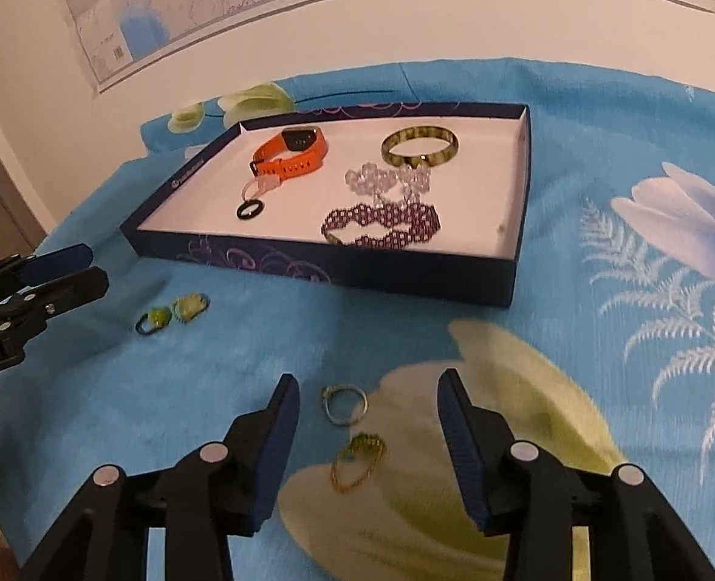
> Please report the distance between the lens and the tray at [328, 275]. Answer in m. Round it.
0.20 meters
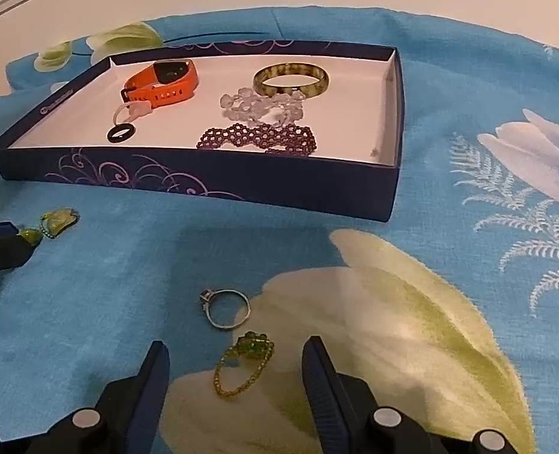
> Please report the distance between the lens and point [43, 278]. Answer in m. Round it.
0.16 meters
